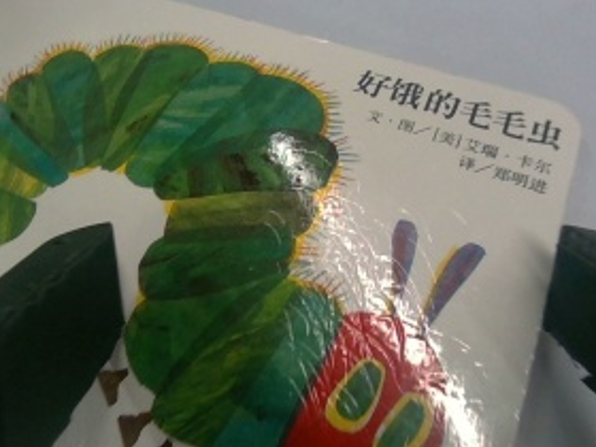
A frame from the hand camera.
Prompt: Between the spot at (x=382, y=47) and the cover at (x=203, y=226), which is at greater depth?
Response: I'd go with the spot at (x=382, y=47).

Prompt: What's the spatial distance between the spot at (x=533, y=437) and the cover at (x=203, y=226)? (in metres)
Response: roughly 0.082 m

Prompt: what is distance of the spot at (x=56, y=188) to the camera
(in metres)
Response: Close to 0.113 m.

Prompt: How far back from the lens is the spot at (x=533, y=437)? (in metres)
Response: 0.093 m or so.

